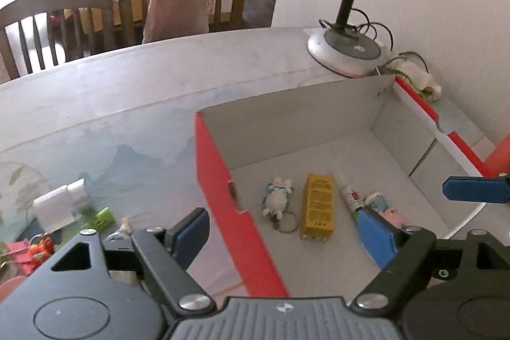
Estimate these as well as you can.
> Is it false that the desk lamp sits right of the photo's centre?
no
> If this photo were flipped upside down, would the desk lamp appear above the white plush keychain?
no
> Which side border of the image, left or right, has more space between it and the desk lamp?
left
